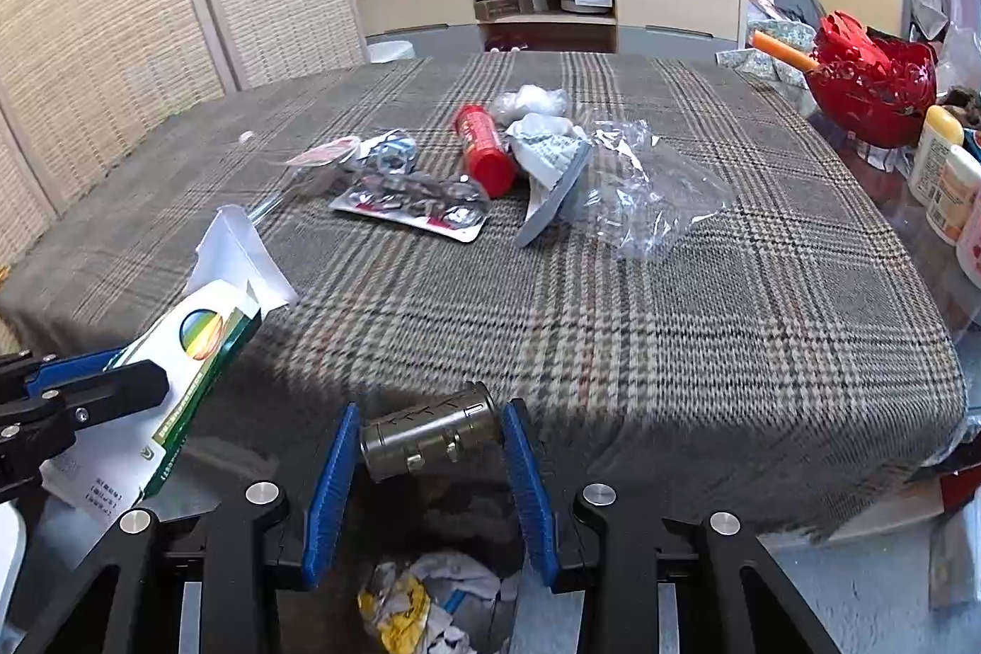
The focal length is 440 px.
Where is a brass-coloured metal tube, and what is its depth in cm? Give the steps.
Pixel: (431, 432)
Opposite edges: (419, 405), (439, 460)
Size in pixels = sqrt((439 - 419)^2 + (460 - 405)^2) = 59 px
Actual size ≈ 1.7 cm
Distance from the camera = focal length * actual size / size in pixels = 440 * 1.7 / 59 = 12.7 cm
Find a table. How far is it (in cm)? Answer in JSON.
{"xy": [710, 336], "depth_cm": 17.0}
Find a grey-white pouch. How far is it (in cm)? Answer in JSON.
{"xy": [548, 159], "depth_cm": 21.2}
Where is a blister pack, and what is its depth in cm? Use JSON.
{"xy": [413, 202], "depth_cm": 26.7}
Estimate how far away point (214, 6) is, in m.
0.65
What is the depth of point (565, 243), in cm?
23.1
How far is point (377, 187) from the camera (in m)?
0.28
